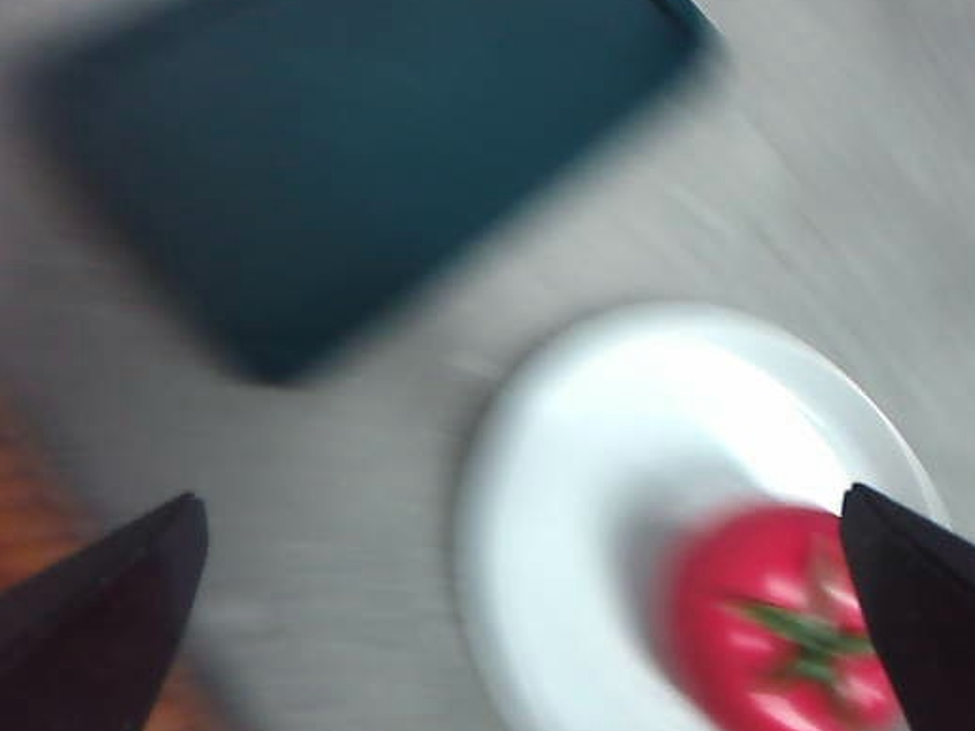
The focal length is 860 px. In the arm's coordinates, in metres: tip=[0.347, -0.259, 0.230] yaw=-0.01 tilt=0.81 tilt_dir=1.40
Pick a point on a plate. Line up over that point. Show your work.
Plate: at (657, 417)
Where the gripper would land: (439, 629)
Gap right in the picture: about 0.084 m
Gap up in the picture: about 0.080 m
Picture right, in the arm's axes = (cos(yaw), sin(yaw)) = (cos(-0.01), sin(-0.01)) = (1.000, -0.010)
Picture up, in the arm's axes = (-sin(yaw), cos(yaw)) = (0.010, 1.000)
Move = gap right * picture right + gap up * picture up = 0.084 * (1.000, -0.010) + 0.080 * (0.010, 1.000) = (0.085, 0.079) m
New position = tip + move = (0.347, -0.259) + (0.085, 0.079) = (0.432, -0.180) m
Length of the move = sqrt(0.085^2 + 0.079^2) = 0.116 m
Lined up to begin with (within 0.02 m)? 0.116 >= 0.02, so no
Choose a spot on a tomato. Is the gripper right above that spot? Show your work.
Tomato: at (771, 650)
Where the gripper would land: (439, 629)
Gap right in the picture: about 0.098 m
Gap up in the picture: about -0.010 m
Picture right, in the arm's axes = (cos(yaw), sin(yaw)) = (cos(-0.01), sin(-0.01)) = (1.000, -0.010)
Picture up, in the arm's axes = (-sin(yaw), cos(yaw)) = (0.010, 1.000)
Move = gap right * picture right + gap up * picture up = 0.098 * (1.000, -0.010) + (-0.010) * (0.010, 1.000) = (0.098, -0.011) m
New position = tip + move = (0.347, -0.259) + (0.098, -0.011) = (0.445, -0.270) m
Length of the move = sqrt(0.098^2 + (-0.011)^2) = 0.099 m
Lined up (within 0.02 m)? 0.099 >= 0.02, so no
